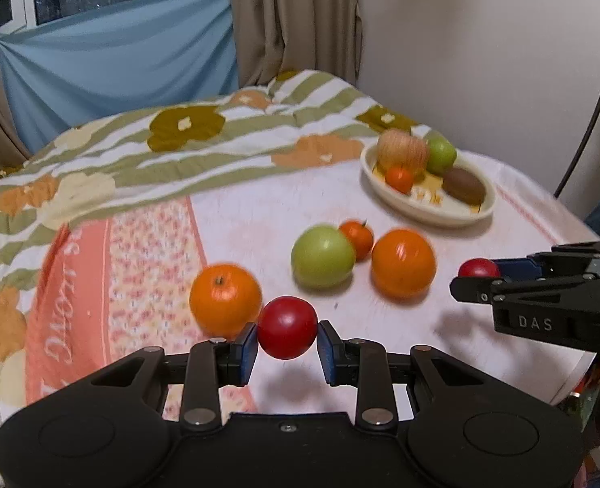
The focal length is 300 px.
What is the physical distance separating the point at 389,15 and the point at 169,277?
1.426 meters

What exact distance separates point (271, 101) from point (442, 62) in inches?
28.51

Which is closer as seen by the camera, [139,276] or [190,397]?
[190,397]

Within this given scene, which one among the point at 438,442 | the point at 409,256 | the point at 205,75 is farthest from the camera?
the point at 205,75

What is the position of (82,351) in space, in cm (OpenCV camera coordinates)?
(-18.7, 9.0, 19.8)

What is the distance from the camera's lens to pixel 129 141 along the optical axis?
0.838m

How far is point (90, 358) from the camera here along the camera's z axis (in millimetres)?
199

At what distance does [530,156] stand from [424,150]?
786 mm

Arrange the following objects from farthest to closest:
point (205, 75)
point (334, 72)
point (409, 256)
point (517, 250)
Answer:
point (334, 72)
point (205, 75)
point (517, 250)
point (409, 256)

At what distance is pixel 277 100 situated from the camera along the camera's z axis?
1156 millimetres

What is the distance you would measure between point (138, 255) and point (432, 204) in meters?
0.356

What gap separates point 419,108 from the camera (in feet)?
3.850

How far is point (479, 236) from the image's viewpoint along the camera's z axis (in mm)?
331

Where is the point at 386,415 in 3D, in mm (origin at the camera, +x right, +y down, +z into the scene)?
(21, 40, 60)

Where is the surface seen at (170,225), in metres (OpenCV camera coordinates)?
(-0.149, -0.023, 0.326)

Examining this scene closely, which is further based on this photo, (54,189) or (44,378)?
(54,189)

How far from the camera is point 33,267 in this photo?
512 millimetres

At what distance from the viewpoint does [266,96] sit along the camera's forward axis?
3.845ft

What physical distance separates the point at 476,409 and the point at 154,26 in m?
1.570

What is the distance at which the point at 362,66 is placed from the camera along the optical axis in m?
1.359

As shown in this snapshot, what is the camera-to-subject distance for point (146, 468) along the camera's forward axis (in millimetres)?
38

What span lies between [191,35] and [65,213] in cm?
103.8
